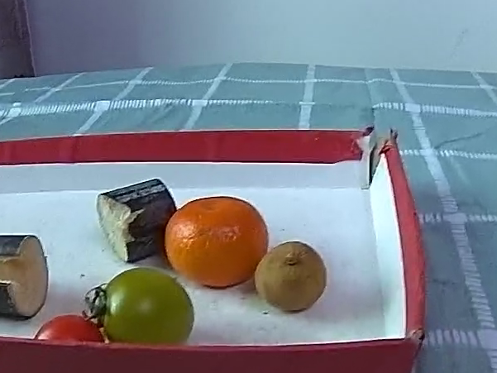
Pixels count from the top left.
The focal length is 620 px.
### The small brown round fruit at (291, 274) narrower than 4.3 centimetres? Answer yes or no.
Yes.

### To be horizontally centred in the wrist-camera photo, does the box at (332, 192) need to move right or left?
left

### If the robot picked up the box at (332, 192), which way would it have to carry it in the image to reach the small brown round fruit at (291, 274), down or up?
down

